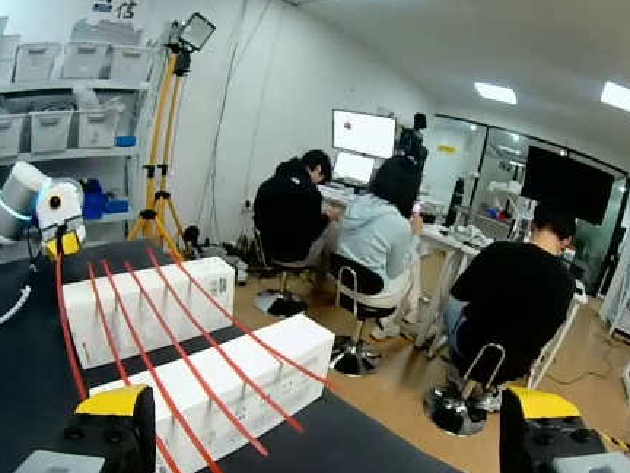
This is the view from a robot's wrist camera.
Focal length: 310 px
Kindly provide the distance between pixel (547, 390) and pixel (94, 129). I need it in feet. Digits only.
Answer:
11.1
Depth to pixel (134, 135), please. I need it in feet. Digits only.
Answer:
6.3
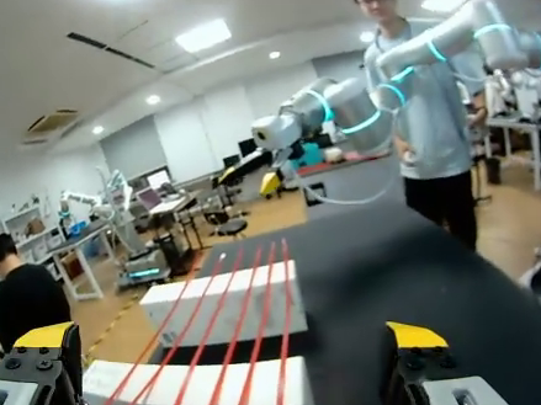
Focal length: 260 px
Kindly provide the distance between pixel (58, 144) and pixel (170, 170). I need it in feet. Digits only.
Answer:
8.3
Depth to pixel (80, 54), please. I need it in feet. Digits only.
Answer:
5.9
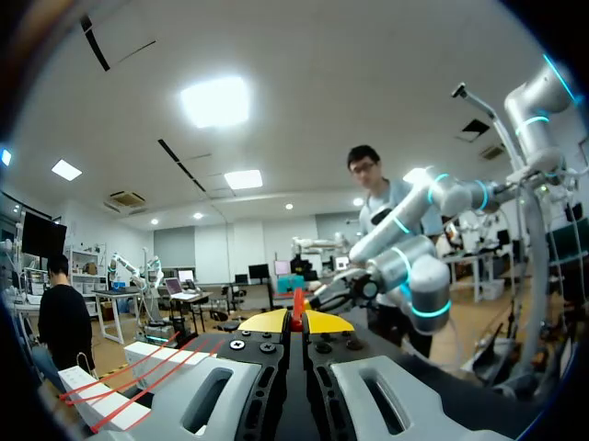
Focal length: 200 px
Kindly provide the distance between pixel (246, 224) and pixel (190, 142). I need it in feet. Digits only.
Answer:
10.1
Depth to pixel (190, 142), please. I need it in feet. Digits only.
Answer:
6.6
